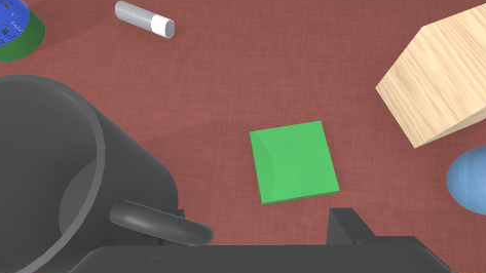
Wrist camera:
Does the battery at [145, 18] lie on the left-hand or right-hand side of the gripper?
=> left
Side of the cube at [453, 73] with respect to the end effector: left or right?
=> right
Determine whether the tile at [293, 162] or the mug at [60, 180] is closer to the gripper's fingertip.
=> the tile
